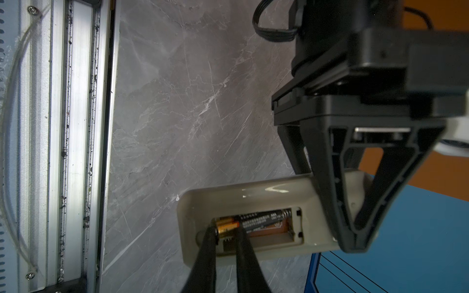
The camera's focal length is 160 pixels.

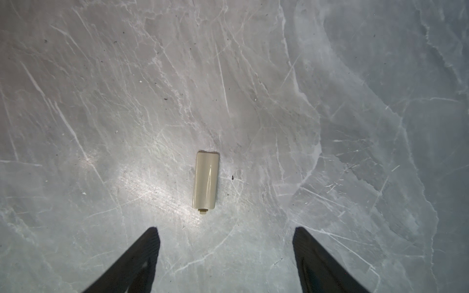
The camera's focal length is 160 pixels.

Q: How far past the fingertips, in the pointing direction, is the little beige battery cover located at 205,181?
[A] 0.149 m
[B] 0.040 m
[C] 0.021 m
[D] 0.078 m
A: [D] 0.078 m
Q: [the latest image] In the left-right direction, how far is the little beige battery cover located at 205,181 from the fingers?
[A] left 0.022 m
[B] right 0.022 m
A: [A] left 0.022 m
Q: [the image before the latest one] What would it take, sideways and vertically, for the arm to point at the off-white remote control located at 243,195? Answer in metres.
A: Right 0.011 m / up 0.012 m.
